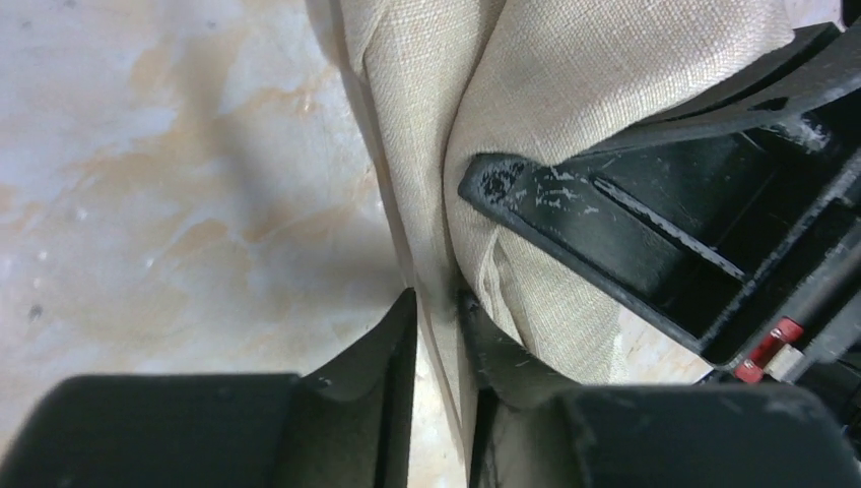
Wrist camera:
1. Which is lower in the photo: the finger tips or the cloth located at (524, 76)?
The finger tips are lower in the photo.
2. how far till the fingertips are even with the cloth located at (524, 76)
The cloth located at (524, 76): 22 millimeters.
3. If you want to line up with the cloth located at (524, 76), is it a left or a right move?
It's right for the cloth located at (524, 76).
